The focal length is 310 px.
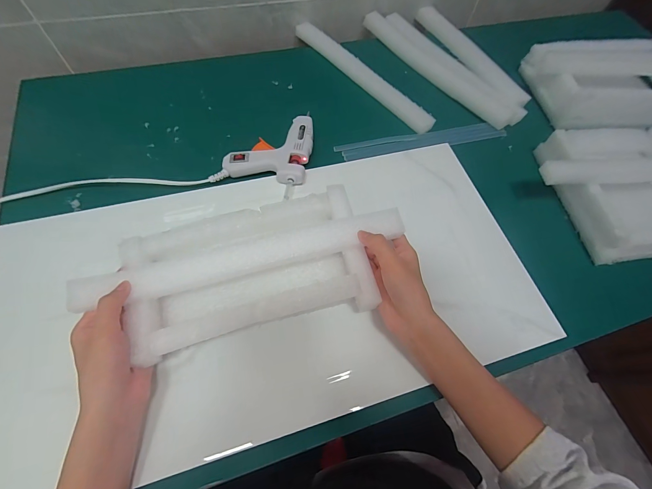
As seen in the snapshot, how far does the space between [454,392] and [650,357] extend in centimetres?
97.8

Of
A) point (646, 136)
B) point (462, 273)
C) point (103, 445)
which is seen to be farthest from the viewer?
point (646, 136)

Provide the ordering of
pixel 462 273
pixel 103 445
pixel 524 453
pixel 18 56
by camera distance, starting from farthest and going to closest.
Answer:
pixel 18 56, pixel 462 273, pixel 524 453, pixel 103 445

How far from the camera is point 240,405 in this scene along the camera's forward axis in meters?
0.313

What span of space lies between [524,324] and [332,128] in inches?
14.51

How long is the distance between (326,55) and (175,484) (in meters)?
0.623

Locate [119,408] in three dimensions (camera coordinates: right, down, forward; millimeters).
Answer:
(-161, 128, 239)

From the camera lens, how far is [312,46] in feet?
1.815

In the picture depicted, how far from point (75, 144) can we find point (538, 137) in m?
0.692

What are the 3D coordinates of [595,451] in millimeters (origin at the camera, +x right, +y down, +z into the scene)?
(855, 655, 967)

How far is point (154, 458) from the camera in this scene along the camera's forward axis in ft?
0.892

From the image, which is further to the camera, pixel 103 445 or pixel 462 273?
pixel 462 273

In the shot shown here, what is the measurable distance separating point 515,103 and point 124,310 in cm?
61.0

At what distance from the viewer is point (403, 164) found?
439mm

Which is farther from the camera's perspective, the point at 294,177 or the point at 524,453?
the point at 294,177

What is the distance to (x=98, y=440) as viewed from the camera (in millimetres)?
228

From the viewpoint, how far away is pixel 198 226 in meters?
0.323

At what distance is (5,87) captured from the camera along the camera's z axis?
52.4 cm

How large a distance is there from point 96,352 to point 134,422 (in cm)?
6.6

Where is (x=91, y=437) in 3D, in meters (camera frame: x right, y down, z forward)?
(-0.173, 0.143, 0.227)

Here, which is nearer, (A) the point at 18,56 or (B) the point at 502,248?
(B) the point at 502,248

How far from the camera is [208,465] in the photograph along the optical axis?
0.951 ft

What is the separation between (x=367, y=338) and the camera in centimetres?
33.3
